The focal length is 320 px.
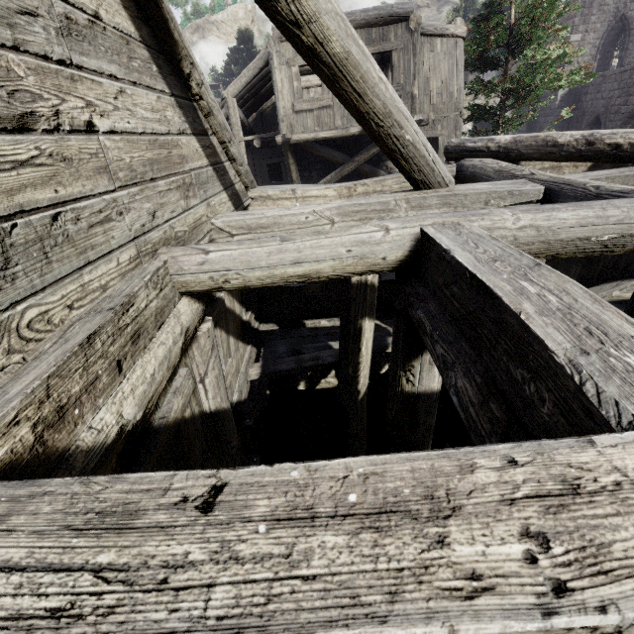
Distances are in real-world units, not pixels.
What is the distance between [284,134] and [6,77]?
10849 mm

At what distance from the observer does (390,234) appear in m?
2.58

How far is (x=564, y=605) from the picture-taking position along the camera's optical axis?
0.59 m

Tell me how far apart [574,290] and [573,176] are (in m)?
3.62

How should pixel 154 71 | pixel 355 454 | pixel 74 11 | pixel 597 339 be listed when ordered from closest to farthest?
1. pixel 597 339
2. pixel 74 11
3. pixel 154 71
4. pixel 355 454

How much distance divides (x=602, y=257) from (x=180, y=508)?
9.53 meters

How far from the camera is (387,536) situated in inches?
28.5

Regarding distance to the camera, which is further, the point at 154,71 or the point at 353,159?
the point at 353,159

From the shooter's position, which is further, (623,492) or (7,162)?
(7,162)

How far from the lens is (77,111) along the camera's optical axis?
197 centimetres

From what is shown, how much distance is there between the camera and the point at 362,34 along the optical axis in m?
10.0

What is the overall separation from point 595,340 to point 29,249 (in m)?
2.56

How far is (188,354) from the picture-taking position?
3154mm

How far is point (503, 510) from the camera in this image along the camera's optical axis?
753 millimetres

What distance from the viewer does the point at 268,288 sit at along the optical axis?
7.34m

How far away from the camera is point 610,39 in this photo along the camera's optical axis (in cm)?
2416

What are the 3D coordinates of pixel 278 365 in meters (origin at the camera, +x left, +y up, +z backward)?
(0.77, -0.97, -6.37)

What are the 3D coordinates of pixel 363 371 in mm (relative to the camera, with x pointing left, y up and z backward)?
(-776, -926, -5340)

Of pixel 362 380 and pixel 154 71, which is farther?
pixel 362 380

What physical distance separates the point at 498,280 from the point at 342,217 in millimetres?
2587

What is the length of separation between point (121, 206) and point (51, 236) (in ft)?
2.32

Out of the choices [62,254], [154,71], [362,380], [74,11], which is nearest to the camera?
[62,254]

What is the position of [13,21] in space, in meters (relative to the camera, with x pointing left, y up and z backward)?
(1.54, 1.50, -1.61)
